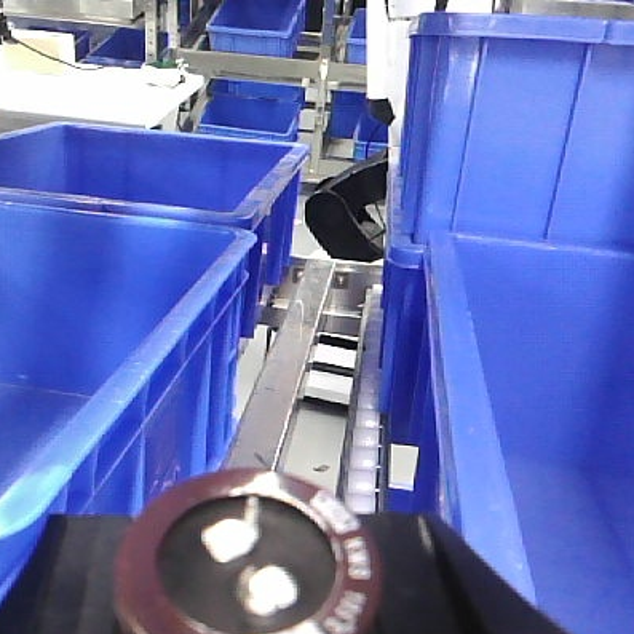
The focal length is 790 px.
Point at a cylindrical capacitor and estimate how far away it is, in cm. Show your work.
Pixel: (249, 574)
Edges: (118, 618), (372, 618)
Span in pixels = 372 - 118 = 254 px
Actual span ≈ 2.6 cm
Depth = focal length × actual span / span in pixels = 790 × 2.6 / 254 = 8.1 cm
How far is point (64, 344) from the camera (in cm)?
65.0
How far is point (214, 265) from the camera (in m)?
0.50
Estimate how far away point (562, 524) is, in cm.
52.9
